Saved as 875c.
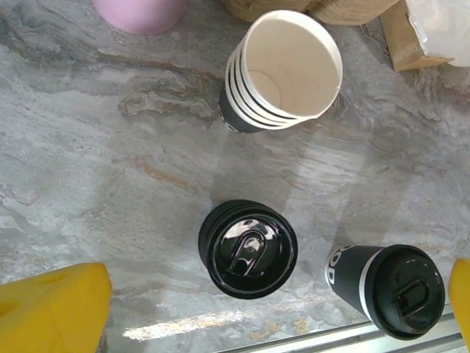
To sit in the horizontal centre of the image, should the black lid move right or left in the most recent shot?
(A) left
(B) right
(A)
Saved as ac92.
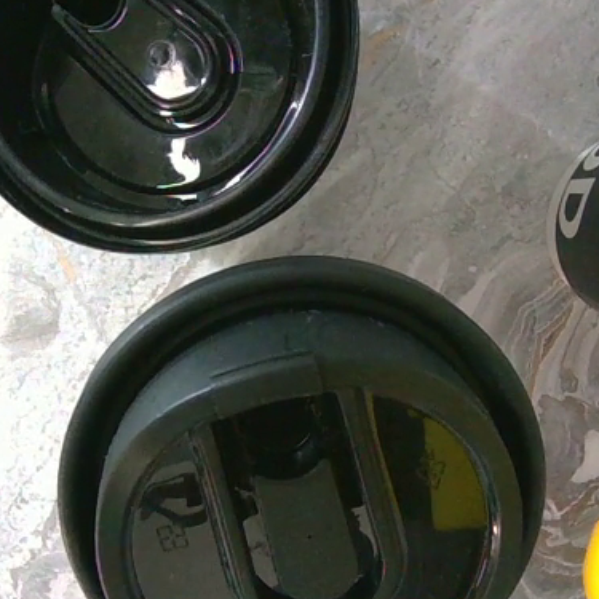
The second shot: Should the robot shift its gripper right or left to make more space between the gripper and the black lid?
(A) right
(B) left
(A)
